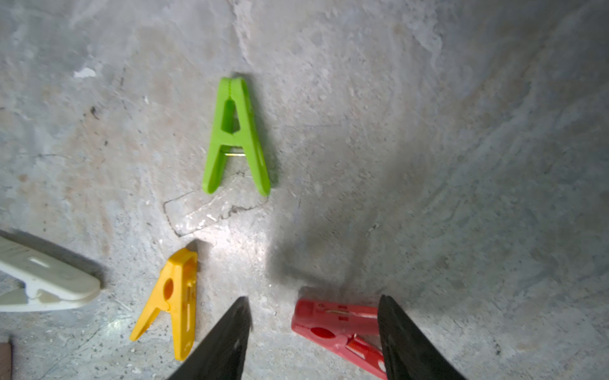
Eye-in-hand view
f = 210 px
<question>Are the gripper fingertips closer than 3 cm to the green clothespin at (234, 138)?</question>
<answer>no</answer>
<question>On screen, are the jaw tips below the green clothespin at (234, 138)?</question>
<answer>yes</answer>
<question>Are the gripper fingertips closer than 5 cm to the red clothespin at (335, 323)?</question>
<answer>yes</answer>
